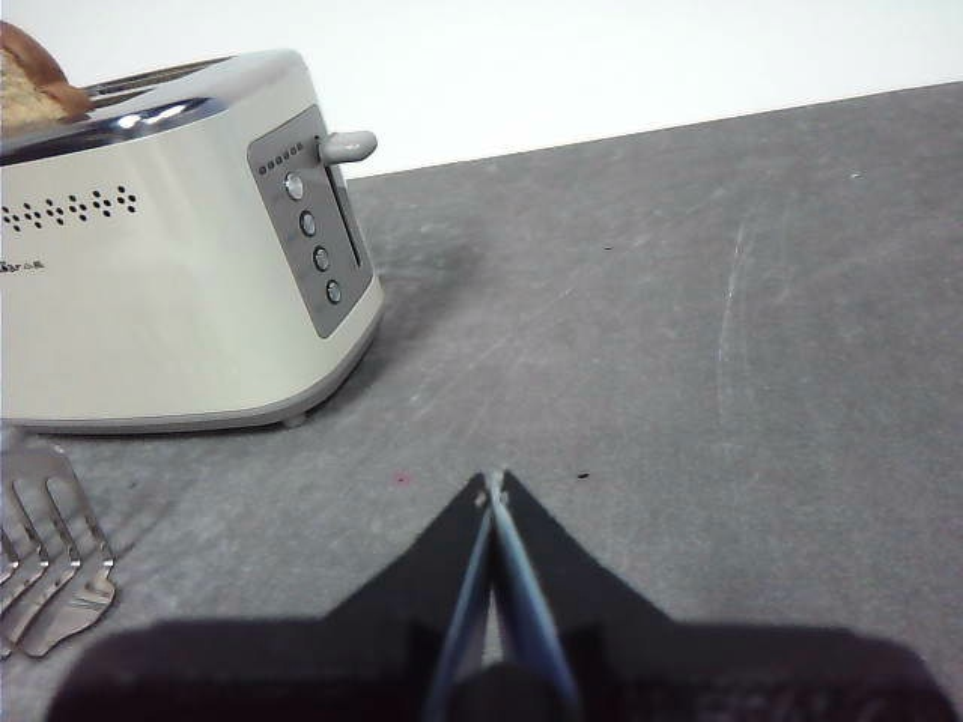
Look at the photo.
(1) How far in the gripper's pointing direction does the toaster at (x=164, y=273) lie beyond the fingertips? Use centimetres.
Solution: 21.7 centimetres
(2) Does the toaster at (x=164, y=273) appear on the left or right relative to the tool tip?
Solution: left
